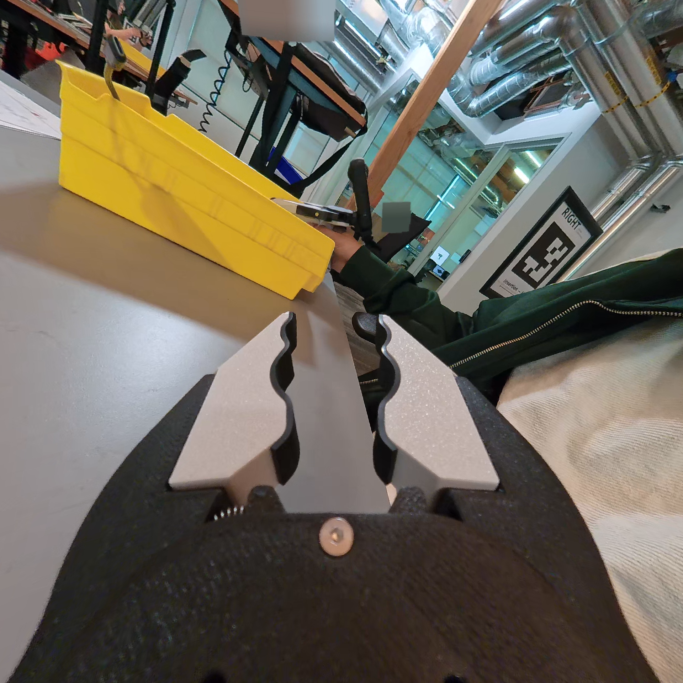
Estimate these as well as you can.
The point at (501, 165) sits 3.481 meters from the camera.
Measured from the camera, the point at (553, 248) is 0.812 meters away.
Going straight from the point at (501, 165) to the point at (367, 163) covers 2.291 meters.
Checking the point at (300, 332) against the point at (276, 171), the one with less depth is the point at (300, 332).
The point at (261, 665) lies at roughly 0.038 meters from the camera.
